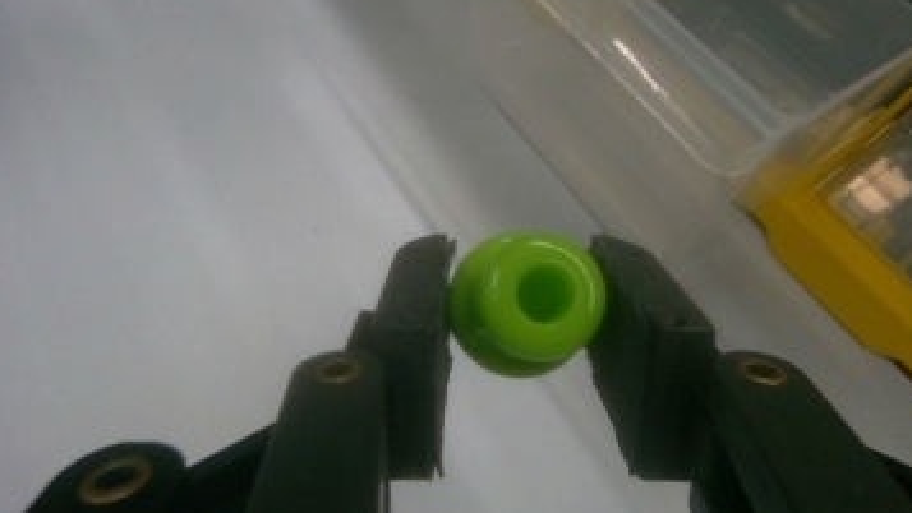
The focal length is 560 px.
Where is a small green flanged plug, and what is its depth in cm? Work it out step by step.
Pixel: (527, 287)
Edges: (527, 233), (527, 376)
Apparent span = 376 − 233 = 143 px
Physical span ≈ 2.2 cm
Depth = focal length × physical span ÷ apparent span = 560 × 2.2 ÷ 143 = 8.6 cm
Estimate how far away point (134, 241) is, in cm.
19.6
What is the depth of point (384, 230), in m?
0.209
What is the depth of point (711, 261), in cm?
21.9
